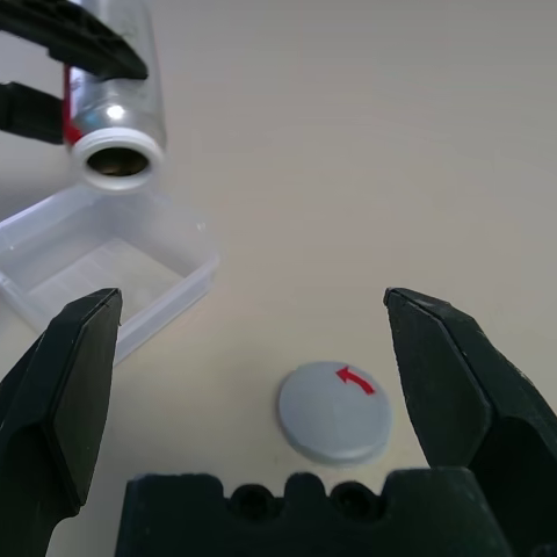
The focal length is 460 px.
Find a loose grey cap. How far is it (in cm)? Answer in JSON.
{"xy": [334, 411], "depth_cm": 19.8}
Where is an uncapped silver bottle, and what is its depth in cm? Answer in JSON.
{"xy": [110, 105], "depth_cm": 22.2}
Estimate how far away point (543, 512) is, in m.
0.069
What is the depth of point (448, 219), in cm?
28.7
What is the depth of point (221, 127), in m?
0.412
